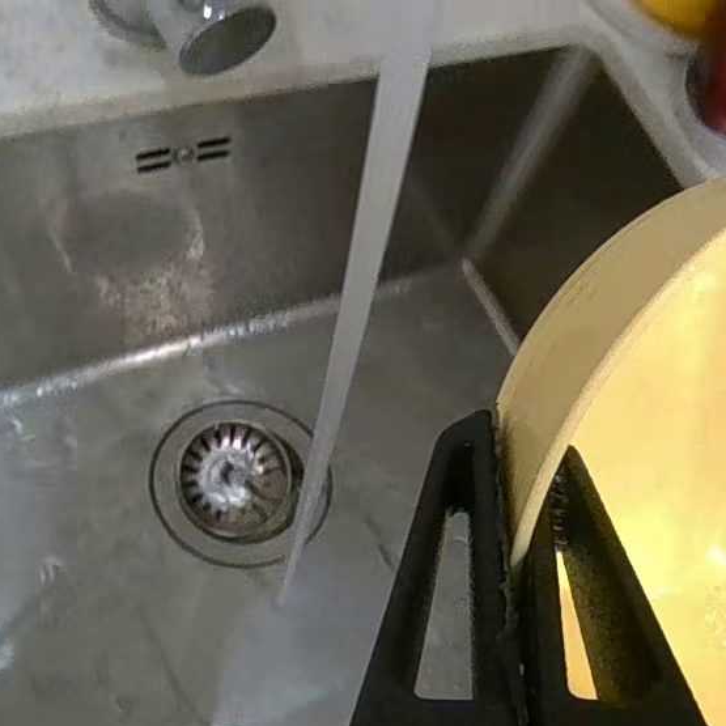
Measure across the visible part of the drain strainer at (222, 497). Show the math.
Actual size: about 11.2 cm
Endpoints: (212, 561), (239, 401)
Size in the image = sqrt((239 - 212)^2 + (561 - 401)^2) = 162 px
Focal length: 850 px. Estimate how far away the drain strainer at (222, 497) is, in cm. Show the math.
Depth = focal length * actual size / size in the image = 850 * 11.2 / 162 = 58.8 cm
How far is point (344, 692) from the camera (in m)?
0.544
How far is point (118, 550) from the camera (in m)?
0.533
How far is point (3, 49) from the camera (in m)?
0.420
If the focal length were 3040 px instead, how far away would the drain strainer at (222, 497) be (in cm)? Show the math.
Depth = focal length * actual size / size in the image = 3040 * 11.2 / 162 = 210.2 cm
